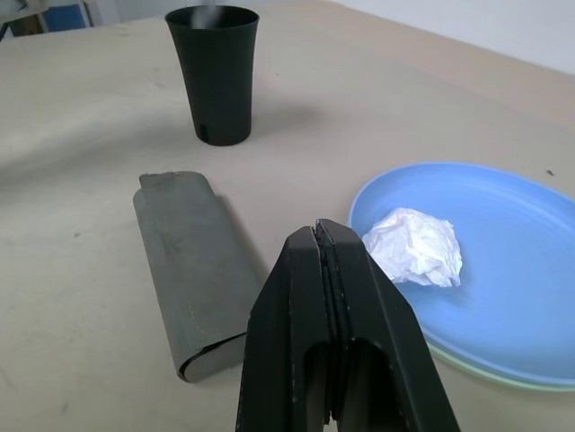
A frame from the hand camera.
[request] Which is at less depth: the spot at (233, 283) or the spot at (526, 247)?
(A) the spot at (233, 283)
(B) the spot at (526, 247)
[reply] (A) the spot at (233, 283)
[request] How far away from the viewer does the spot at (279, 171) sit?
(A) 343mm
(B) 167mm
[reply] (A) 343mm
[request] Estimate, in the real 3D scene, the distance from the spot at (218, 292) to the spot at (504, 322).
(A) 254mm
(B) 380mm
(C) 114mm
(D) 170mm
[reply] (D) 170mm
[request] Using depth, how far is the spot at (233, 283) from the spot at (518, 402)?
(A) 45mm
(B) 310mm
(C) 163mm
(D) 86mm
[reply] (C) 163mm
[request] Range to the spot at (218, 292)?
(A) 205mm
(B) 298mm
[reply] (A) 205mm
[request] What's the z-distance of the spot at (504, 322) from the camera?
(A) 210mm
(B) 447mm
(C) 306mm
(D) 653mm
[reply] (A) 210mm
